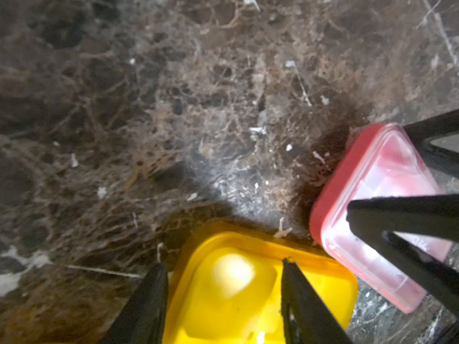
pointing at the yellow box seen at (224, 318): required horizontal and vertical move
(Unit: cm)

0.1 to the right and 1.0 down

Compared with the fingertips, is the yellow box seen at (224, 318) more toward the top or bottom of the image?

bottom

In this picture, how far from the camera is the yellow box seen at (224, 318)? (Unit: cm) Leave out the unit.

9.2

